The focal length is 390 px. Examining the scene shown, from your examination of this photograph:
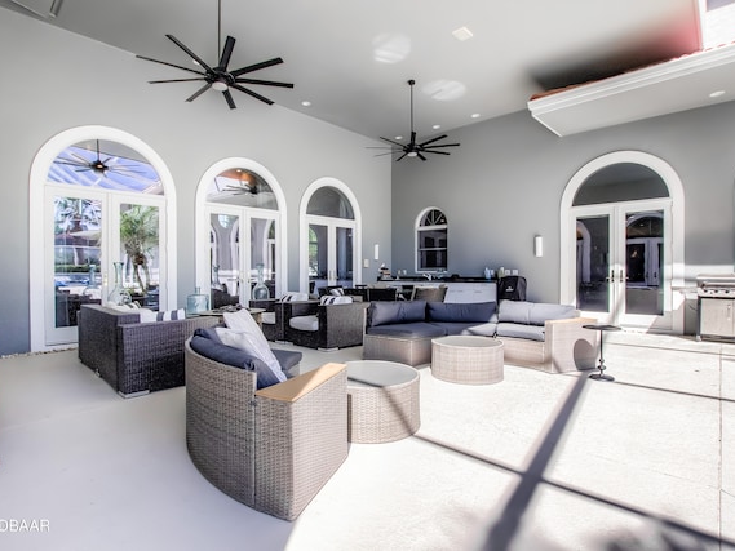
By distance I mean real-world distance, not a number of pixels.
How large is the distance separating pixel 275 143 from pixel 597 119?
5.67m

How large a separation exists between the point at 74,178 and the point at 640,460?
6.73m

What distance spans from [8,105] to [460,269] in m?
8.01

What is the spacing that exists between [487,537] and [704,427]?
217 cm

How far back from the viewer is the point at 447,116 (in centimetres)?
820

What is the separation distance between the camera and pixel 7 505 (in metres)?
1.77

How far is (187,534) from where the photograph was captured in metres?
1.57

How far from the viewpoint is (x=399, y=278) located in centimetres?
938

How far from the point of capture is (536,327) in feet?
14.6

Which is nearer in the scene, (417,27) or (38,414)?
(38,414)

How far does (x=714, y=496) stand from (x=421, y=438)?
1.45 m

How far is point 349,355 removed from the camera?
4.89m

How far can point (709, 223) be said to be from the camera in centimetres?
620

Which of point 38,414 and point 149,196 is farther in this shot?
point 149,196

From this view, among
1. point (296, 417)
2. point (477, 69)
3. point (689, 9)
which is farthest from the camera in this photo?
point (477, 69)

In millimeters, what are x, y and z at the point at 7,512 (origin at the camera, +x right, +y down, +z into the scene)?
(-1622, 1069, 1716)

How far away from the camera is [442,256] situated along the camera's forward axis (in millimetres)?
9284

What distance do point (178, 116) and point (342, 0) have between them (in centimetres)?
317

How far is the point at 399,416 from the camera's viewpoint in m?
2.46

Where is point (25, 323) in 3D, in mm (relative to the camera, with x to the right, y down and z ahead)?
(-4328, 605, 4827)

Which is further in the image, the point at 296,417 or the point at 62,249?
the point at 62,249

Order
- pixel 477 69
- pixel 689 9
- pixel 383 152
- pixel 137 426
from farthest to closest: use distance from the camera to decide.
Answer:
1. pixel 383 152
2. pixel 477 69
3. pixel 689 9
4. pixel 137 426

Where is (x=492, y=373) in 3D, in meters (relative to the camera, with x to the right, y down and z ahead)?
(1.17, 0.92, 3.67)
